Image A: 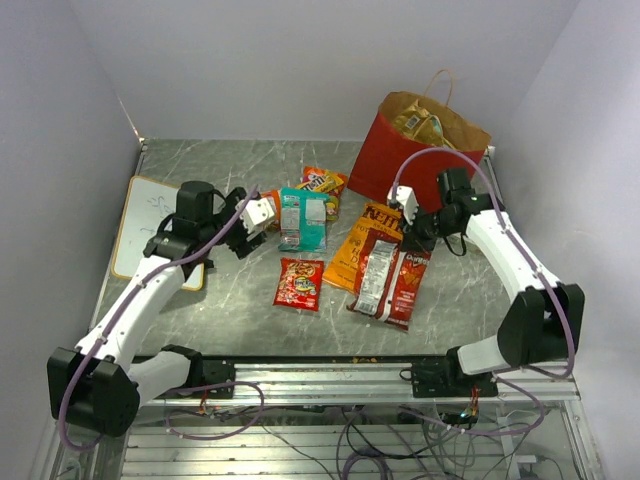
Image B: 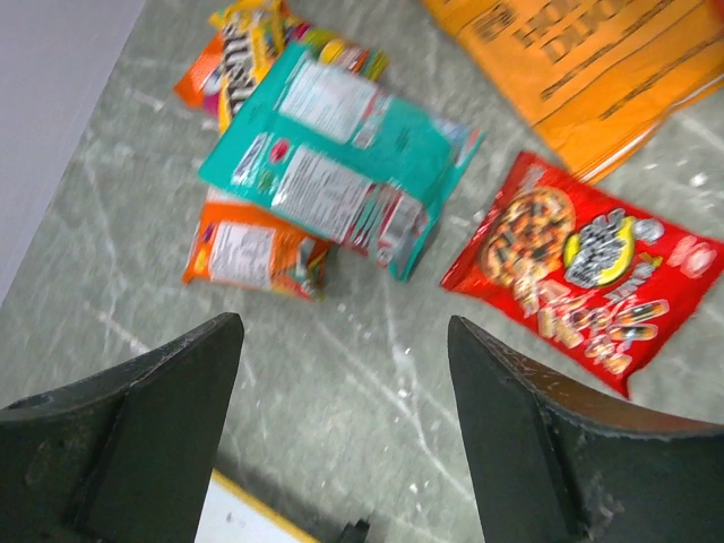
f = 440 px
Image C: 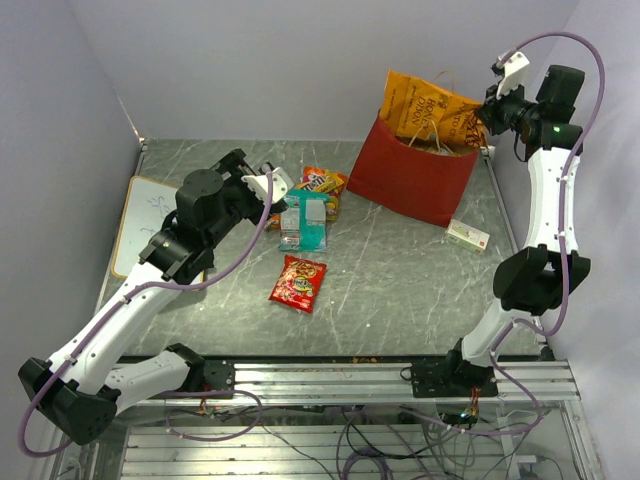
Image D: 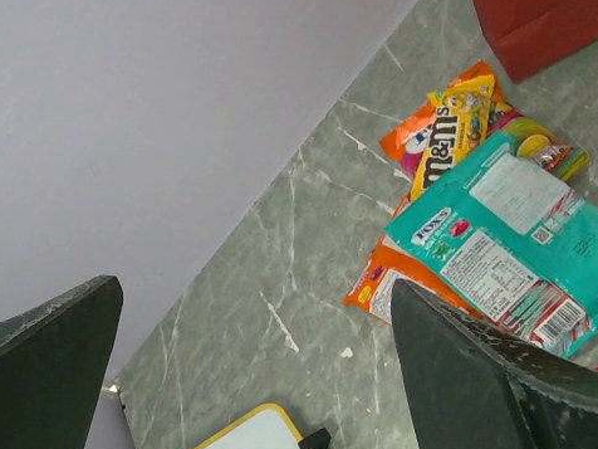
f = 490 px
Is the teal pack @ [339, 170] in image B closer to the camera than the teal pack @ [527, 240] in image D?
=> yes
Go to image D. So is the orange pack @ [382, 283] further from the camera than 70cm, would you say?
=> no
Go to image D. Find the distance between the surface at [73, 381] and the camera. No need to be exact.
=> 11cm
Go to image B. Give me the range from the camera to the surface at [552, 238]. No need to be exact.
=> 29cm
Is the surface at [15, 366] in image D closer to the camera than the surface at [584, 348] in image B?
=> yes
